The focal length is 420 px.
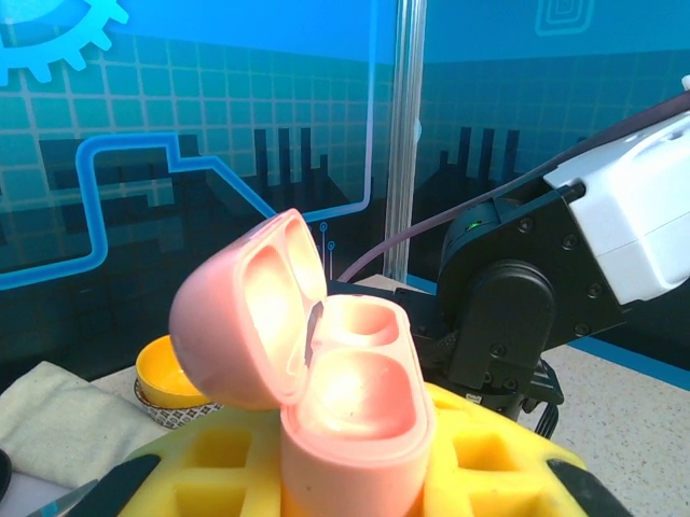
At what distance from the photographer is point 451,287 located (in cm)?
17.5

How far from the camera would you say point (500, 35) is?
65.6 centimetres

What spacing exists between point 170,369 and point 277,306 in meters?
0.45

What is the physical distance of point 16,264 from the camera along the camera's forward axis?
1.454ft

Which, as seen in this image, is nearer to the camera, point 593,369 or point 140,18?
point 140,18

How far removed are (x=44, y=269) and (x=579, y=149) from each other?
523 millimetres

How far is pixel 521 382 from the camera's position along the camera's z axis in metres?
0.17

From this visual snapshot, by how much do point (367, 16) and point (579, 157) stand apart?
2.057 ft

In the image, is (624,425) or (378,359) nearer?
(378,359)

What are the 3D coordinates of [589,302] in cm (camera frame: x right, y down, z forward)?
(9.5, 1.7, 16.2)

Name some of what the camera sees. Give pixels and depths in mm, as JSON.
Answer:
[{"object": "glossy pink rounded charging case", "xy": [356, 414], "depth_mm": 60}]

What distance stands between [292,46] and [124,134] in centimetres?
27.7

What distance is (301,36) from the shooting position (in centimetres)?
62.0

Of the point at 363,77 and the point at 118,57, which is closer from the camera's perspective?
the point at 118,57

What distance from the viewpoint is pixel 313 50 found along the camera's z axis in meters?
0.64

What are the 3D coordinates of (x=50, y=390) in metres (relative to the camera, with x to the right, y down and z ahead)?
(-0.312, 0.140, 0.440)

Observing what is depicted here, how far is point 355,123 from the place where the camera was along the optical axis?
741mm

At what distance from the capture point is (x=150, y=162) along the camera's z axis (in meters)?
0.52
